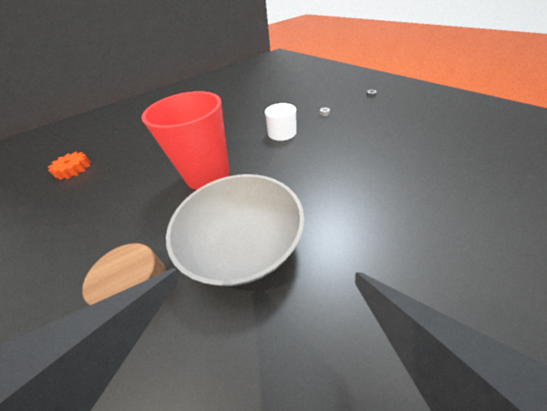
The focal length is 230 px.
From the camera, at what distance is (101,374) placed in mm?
67

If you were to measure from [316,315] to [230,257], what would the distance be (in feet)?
0.262

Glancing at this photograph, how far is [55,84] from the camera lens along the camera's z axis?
0.438 metres

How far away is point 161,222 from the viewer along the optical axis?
0.233 metres

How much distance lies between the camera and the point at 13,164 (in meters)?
0.335

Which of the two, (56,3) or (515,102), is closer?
(515,102)

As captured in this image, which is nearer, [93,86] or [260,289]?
[260,289]

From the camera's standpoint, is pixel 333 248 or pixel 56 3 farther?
pixel 56 3

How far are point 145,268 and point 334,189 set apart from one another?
182 mm

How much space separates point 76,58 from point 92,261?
1.480 feet

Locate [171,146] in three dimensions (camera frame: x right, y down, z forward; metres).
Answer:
(-0.092, -0.053, 0.210)

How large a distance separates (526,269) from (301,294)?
162 mm

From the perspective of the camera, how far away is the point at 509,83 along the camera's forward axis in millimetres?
1945

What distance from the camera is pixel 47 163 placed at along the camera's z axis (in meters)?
0.329

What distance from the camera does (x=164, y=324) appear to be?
0.167 metres

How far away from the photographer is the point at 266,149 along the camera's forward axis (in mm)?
302

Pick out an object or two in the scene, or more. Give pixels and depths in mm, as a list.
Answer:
- nut (325, 111): 342 mm
- cup (191, 139): 205 mm
- gear (69, 165): 298 mm
- bowl (234, 229): 213 mm
- cylinder (120, 271): 172 mm

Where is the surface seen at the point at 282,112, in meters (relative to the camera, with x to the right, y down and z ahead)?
(0.011, -0.120, 0.299)
